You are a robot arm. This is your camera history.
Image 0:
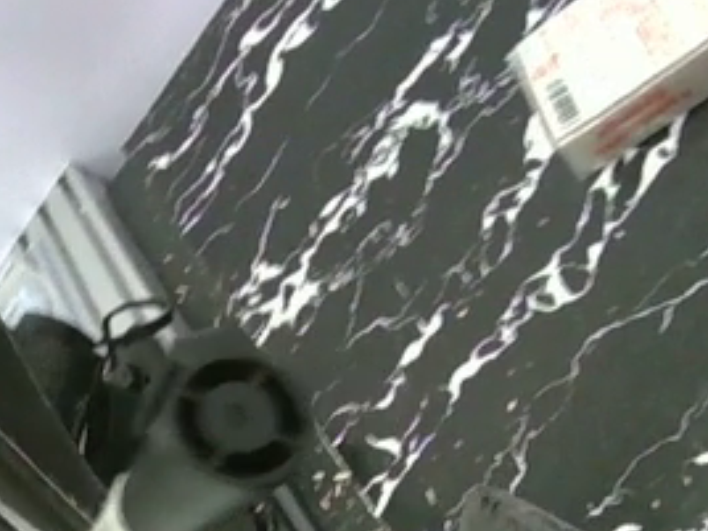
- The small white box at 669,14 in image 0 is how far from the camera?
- 454 millimetres
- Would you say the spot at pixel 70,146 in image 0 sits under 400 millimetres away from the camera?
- No
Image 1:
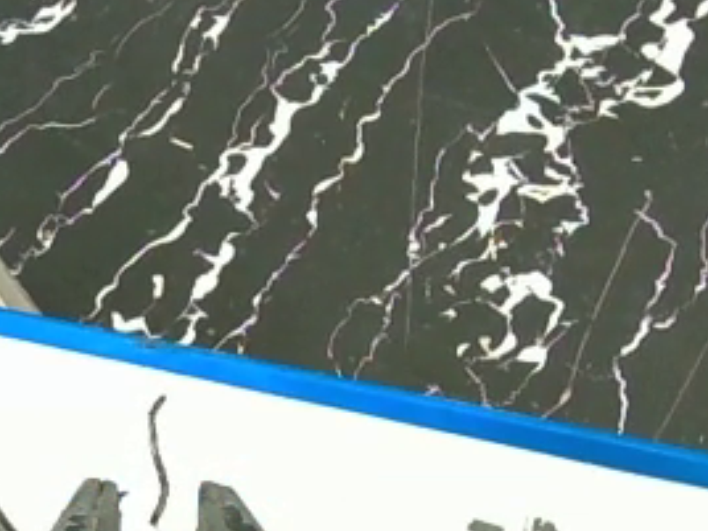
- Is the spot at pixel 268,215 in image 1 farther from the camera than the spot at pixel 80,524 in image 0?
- Yes
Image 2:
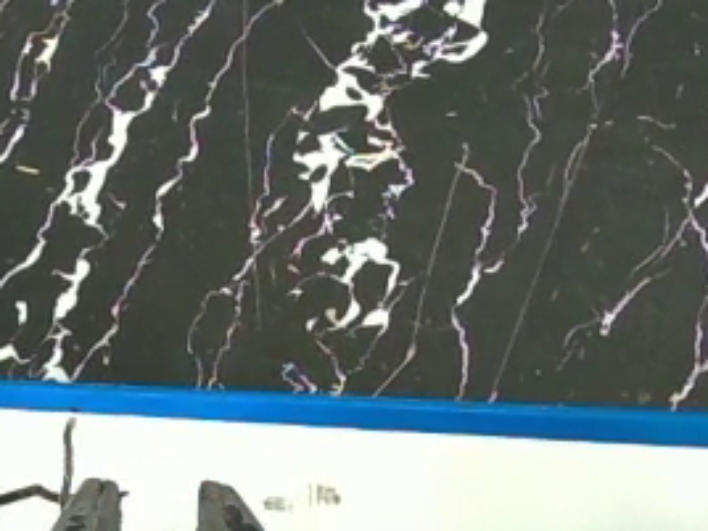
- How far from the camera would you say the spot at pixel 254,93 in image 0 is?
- 678 millimetres
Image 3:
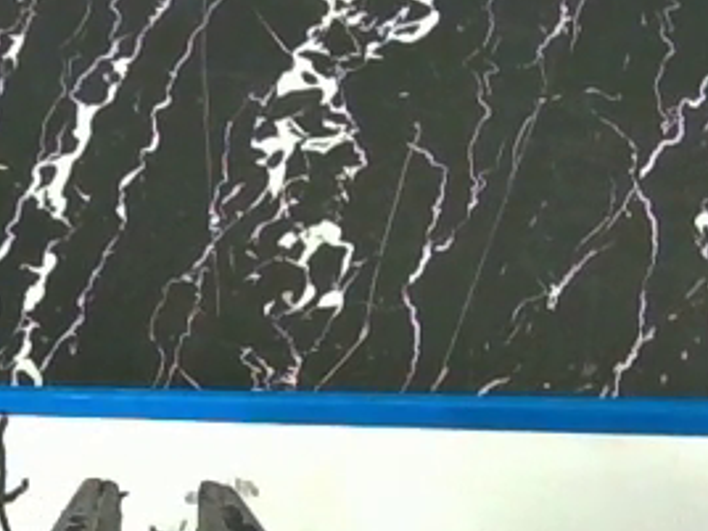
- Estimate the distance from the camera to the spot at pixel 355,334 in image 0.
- 539 millimetres
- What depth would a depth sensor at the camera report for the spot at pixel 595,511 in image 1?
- 188 millimetres
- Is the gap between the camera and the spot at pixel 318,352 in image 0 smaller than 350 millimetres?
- No
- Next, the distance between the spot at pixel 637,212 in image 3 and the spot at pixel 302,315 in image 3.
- 124 millimetres
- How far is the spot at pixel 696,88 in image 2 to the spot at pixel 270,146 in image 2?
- 164 millimetres
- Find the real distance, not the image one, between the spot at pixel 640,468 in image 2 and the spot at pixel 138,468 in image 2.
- 95 millimetres
